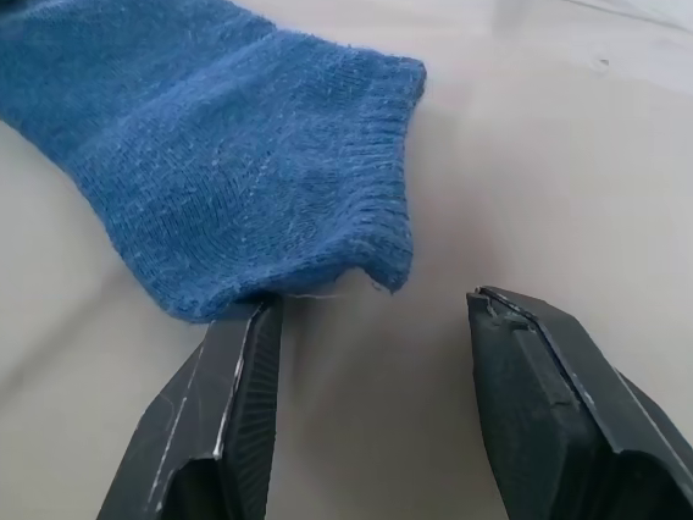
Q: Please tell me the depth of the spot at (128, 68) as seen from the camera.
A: 14.1 centimeters
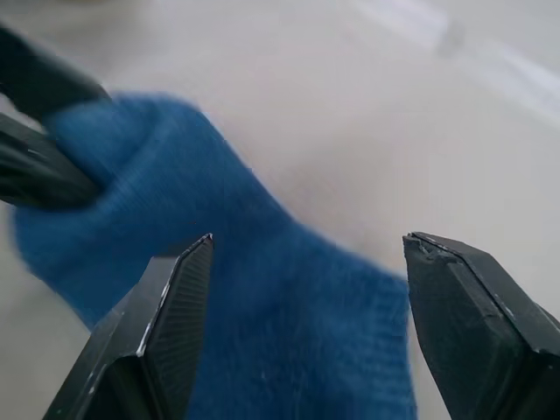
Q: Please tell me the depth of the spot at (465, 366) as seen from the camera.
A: 6.6 centimeters
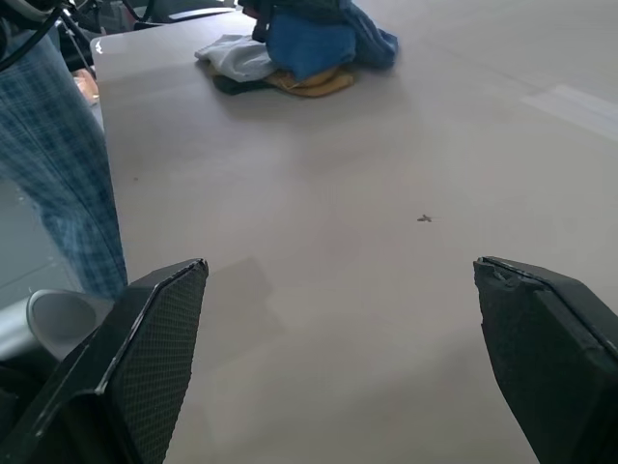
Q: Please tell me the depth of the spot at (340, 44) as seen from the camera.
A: 37.4 centimeters
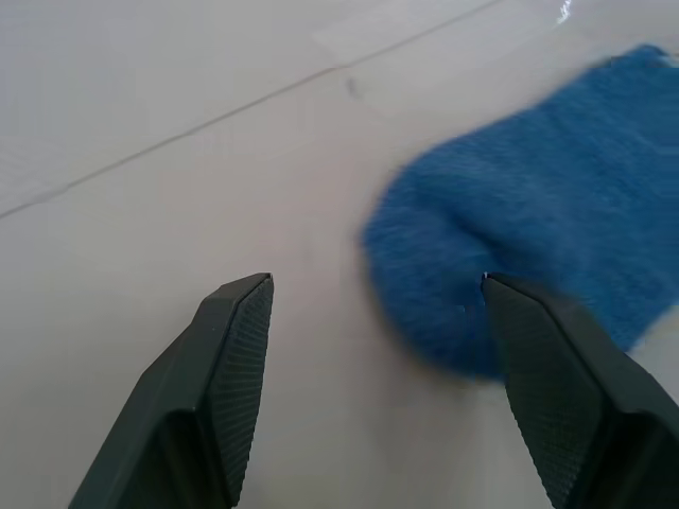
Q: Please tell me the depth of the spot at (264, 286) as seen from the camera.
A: 9.8 centimeters
